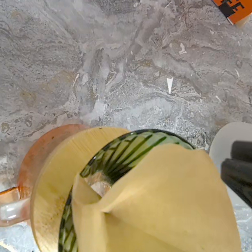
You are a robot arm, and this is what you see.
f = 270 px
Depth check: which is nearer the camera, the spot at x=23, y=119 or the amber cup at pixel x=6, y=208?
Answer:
The amber cup at pixel x=6, y=208.
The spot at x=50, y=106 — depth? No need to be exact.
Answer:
11 inches.
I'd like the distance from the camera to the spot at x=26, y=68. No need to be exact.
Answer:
10 inches.
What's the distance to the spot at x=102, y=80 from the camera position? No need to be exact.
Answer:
12 inches.
